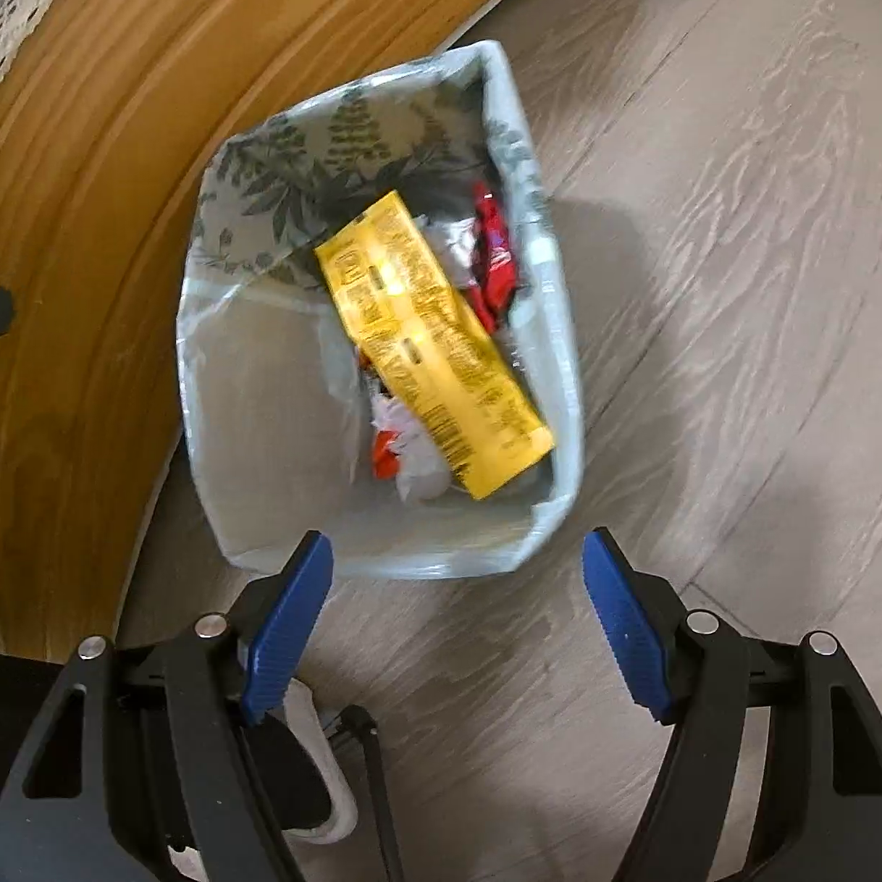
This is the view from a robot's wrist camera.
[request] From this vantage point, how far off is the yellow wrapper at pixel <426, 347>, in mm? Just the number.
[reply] 333
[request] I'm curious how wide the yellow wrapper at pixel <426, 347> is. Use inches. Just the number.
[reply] 3.5
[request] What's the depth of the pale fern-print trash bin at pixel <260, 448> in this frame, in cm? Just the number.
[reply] 28.8
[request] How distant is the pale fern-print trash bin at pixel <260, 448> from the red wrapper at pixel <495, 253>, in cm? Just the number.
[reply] 22.3
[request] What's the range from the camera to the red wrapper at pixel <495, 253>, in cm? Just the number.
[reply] 32.0
